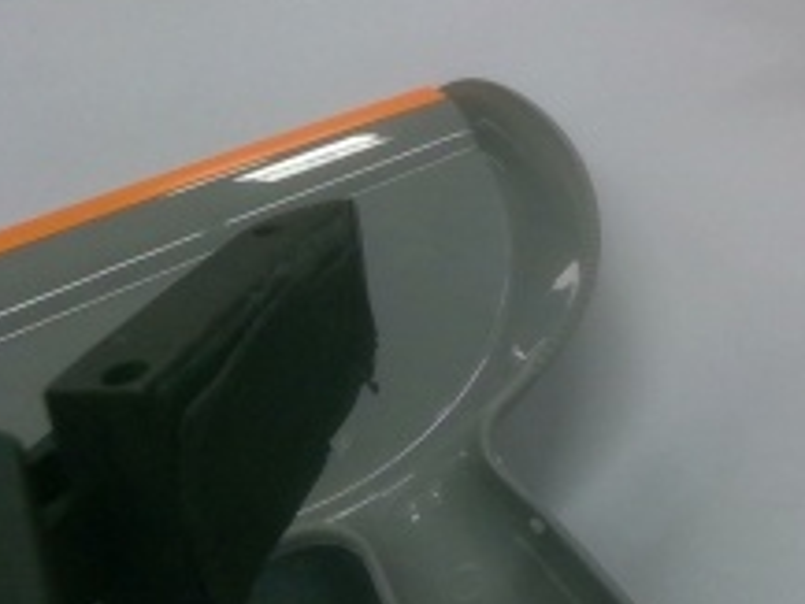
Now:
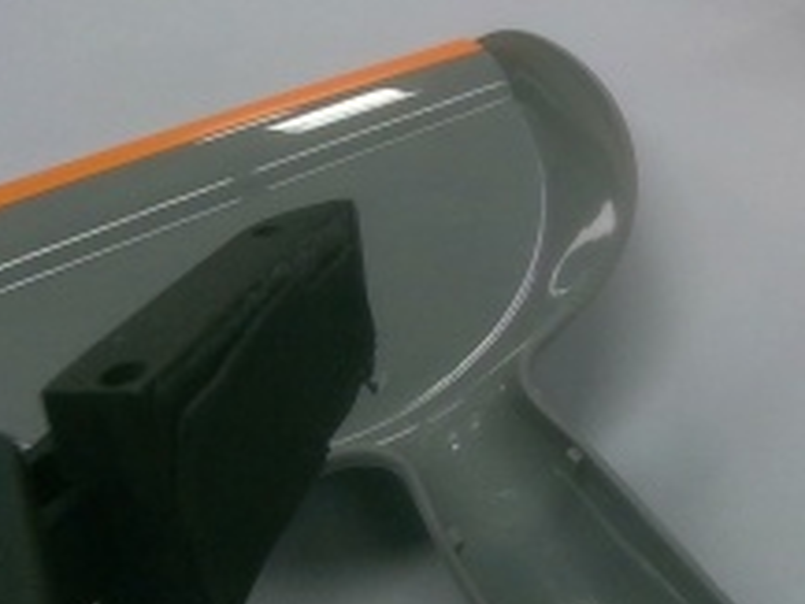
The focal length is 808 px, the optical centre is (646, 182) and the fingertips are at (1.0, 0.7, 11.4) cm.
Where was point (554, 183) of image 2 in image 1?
[519, 235]
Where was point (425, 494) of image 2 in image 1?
[382, 571]
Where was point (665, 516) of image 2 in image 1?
[627, 583]
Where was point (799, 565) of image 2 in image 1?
out of view
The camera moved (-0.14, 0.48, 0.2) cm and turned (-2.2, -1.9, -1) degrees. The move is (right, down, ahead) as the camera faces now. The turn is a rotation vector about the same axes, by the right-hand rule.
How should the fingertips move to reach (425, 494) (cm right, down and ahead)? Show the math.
Same point in image 1: (382, 571)
Lens distortion: small, but the shift is too small to rely on once the turn is undone
Depth ~ 14.9 cm
Right of the camera = (x - centre x) * depth / focal length = (425 - 646) * 14.9 / 808 = -4.1 cm
Down from the camera = (y - centre y) * depth / focal length = (494 - 182) * 14.9 / 808 = 5.8 cm
Offset = (right, down, depth) - fingertips = (-4.1, 5.8, 14.9) - (1.0, 0.7, 11.4) = (-5.1, 5.1, 3.5) cm
Between the fingers? no
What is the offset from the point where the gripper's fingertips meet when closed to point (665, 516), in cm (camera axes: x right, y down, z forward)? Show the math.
Same point in image 1: (627, 583)
Lens distortion: too large to triangulate
Depth ~ 16.3 cm
Right of the camera = (x - centre x) * depth / focal length = (665 - 646) * 16.3 / 808 = 0.4 cm
Down from the camera = (y - centre y) * depth / focal length = (516 - 182) * 16.3 / 808 = 6.7 cm
Offset = (right, down, depth) - fingertips = (0.4, 6.7, 16.3) - (1.0, 0.7, 11.4) = (-0.6, 6.0, 4.9) cm
Between the fingers? no
